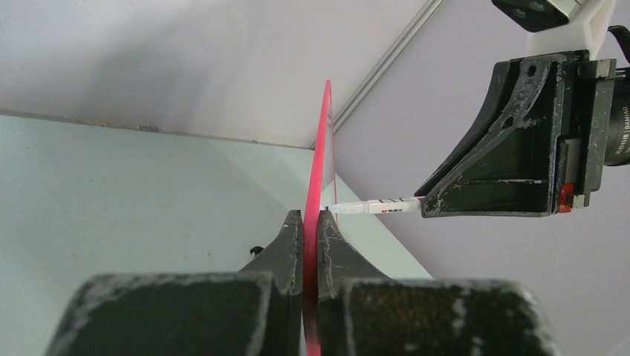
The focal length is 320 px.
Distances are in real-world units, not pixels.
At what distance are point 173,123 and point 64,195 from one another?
0.864 feet

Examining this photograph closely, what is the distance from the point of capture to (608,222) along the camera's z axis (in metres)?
0.692

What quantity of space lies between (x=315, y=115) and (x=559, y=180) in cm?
72.8

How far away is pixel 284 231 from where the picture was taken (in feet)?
0.376

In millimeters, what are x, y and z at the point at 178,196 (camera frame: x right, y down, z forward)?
(-200, 26, 461)

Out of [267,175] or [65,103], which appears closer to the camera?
[65,103]

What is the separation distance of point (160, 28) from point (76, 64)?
0.381ft

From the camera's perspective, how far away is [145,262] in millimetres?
346

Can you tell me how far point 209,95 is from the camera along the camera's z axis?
0.586 m

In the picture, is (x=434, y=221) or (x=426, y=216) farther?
(x=434, y=221)

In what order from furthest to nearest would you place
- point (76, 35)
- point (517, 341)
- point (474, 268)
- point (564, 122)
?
point (474, 268) > point (76, 35) > point (564, 122) > point (517, 341)

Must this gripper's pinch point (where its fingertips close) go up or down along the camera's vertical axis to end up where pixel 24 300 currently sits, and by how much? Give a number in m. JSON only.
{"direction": "down", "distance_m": 0.078}

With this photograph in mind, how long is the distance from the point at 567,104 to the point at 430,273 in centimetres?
76.3

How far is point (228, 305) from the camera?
3.3 centimetres

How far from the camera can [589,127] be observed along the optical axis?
0.188 meters

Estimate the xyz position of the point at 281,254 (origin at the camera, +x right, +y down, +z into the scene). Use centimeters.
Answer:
(-1.0, 2.2, 9.1)

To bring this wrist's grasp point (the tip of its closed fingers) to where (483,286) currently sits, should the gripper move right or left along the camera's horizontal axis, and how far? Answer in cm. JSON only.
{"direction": "right", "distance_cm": 2.0}

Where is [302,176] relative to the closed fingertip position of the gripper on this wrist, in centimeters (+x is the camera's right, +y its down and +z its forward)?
(-3.5, -2.5, 65.0)

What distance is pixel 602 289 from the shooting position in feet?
2.290

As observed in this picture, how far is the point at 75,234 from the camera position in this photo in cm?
31.9

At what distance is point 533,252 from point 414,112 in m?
0.458

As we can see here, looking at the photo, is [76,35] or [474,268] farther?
[474,268]

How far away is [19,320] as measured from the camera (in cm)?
24.2

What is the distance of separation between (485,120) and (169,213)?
38.3 cm

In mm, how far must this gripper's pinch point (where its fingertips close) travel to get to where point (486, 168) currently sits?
136

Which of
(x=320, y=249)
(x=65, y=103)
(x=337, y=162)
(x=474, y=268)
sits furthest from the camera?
(x=337, y=162)

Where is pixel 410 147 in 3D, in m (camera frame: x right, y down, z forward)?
(0.261, -0.087, 0.895)
